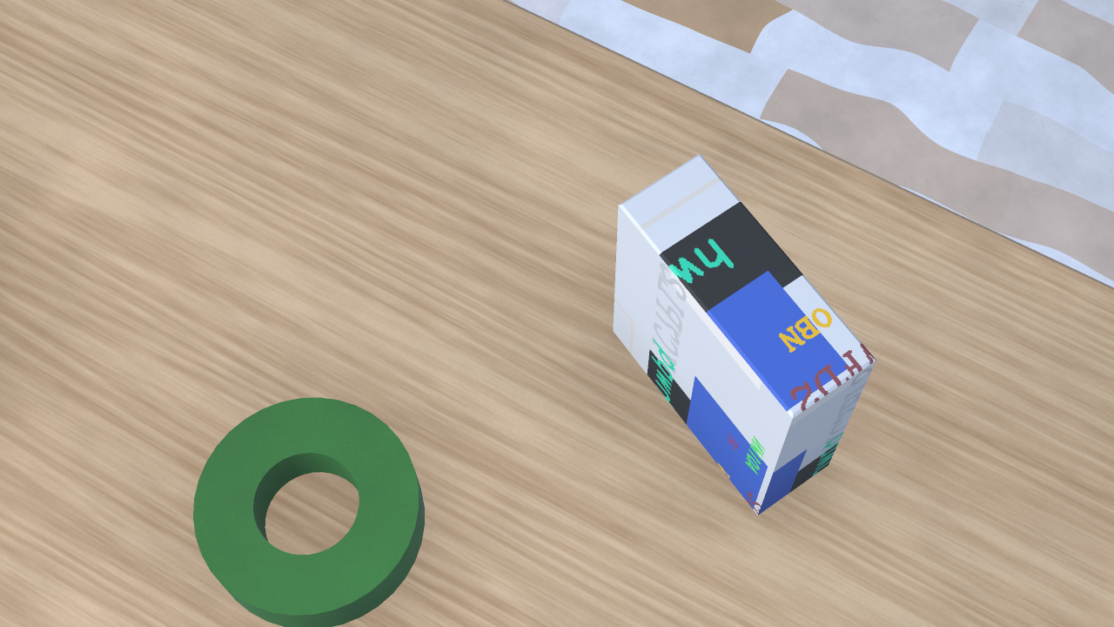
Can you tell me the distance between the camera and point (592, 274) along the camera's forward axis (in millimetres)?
516

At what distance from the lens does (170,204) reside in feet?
1.738

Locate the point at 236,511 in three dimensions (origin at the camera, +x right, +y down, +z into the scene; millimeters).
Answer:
(-97, 60, 465)

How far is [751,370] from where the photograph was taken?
40.7 centimetres

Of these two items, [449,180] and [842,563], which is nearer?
[842,563]

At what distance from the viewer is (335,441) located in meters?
0.474

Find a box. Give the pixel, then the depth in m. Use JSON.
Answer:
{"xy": [734, 333], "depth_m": 0.409}

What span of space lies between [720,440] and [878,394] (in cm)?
6.2

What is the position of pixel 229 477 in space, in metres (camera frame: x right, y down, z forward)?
(-0.100, 0.050, 0.469)

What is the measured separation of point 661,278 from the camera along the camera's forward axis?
430mm

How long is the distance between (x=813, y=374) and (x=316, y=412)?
0.526ft

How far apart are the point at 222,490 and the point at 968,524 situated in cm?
23.0

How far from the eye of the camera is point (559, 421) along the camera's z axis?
0.495 m

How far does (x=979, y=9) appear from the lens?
1278 millimetres

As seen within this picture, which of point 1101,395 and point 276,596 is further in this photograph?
point 1101,395

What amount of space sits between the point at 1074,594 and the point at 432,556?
0.197m

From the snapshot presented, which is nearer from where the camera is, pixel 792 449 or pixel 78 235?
pixel 792 449

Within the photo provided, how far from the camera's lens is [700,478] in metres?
0.487
